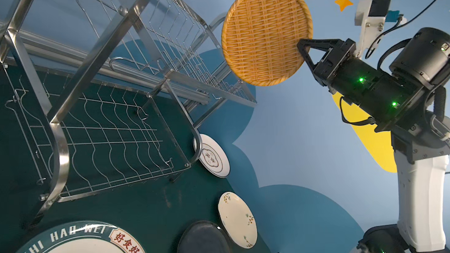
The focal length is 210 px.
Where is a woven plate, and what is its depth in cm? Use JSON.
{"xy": [269, 20], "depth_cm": 39.8}
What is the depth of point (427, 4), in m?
0.68
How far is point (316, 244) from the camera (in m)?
0.80
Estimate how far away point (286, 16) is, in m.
0.39
